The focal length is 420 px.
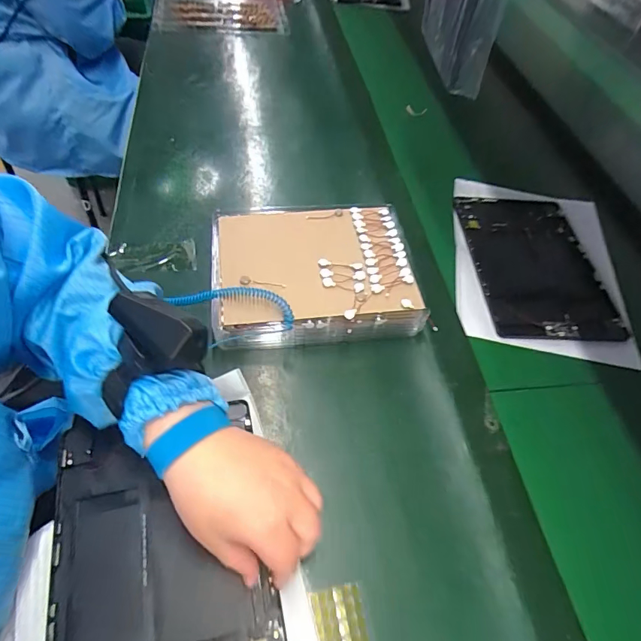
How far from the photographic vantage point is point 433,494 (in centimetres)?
36.3

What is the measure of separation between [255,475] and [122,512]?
0.456ft

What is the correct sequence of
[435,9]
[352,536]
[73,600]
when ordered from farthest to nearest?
1. [435,9]
2. [352,536]
3. [73,600]

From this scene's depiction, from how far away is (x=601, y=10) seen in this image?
3.589 feet

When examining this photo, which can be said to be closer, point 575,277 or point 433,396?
point 433,396

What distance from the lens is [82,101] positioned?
0.887 metres

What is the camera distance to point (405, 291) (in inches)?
17.12

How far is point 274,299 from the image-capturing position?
0.413 meters

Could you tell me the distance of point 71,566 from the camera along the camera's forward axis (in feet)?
0.962

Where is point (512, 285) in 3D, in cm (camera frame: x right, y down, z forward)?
(23.0, -4.1, 51.5)

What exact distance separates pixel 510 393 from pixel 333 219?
0.272 meters

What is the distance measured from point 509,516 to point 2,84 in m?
1.128

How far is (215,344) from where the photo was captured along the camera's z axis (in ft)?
1.304

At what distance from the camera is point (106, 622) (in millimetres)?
279

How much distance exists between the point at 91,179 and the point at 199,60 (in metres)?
0.416

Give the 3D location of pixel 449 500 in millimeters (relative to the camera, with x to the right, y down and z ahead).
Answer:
(109, 154, 360)

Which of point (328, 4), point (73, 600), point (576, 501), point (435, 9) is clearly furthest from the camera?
point (328, 4)

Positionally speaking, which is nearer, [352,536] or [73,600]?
[73,600]

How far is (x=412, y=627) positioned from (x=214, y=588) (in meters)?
0.152

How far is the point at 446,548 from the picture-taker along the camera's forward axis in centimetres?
34.2

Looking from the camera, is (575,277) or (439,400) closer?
(439,400)

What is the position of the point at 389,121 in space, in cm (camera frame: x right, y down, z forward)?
(21.0, -61.1, 131.9)

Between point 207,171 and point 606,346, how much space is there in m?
0.532
